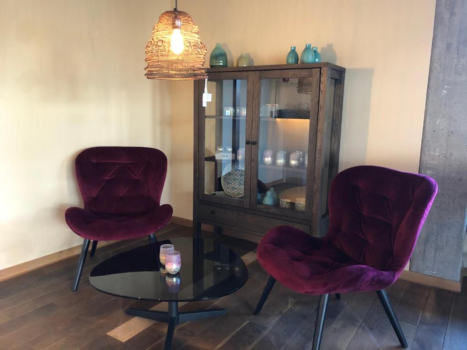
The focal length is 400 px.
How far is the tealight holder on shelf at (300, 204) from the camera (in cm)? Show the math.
Edge pixels: (300, 197), (300, 211)
Physical size ≈ 9.2 cm
Size in the image = 211 − 197 = 14 px
Depth = focal length × physical size / size in the image = 400 × 9.2 / 14 = 262.9 cm
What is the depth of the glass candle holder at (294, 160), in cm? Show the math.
Edge pixels: (294, 151), (294, 167)
Physical size ≈ 10.8 cm
Size in the image = 167 − 151 = 16 px
Depth = focal length × physical size / size in the image = 400 × 10.8 / 16 = 270.0 cm
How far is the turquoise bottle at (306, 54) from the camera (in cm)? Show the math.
Edge pixels: (307, 43), (307, 63)
Physical size ≈ 13.1 cm
Size in the image = 63 − 43 = 20 px
Depth = focal length × physical size / size in the image = 400 × 13.1 / 20 = 262.0 cm
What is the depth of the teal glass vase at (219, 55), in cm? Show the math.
Edge pixels: (218, 43), (218, 67)
Physical size ≈ 18.2 cm
Size in the image = 67 − 43 = 24 px
Depth = focal length × physical size / size in the image = 400 × 18.2 / 24 = 303.3 cm
